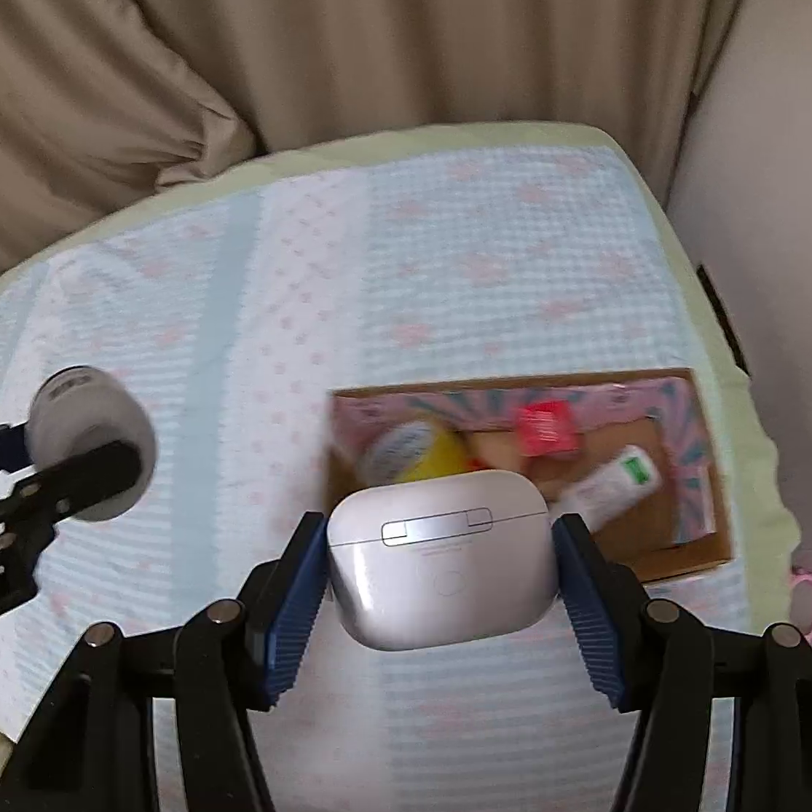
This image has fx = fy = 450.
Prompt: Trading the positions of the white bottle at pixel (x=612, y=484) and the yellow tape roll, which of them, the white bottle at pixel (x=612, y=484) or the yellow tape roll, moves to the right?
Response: The yellow tape roll.

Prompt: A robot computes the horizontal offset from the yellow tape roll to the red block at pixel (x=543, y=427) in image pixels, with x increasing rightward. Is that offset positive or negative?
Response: Positive.

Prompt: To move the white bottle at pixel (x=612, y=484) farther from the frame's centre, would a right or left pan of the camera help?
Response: Left.

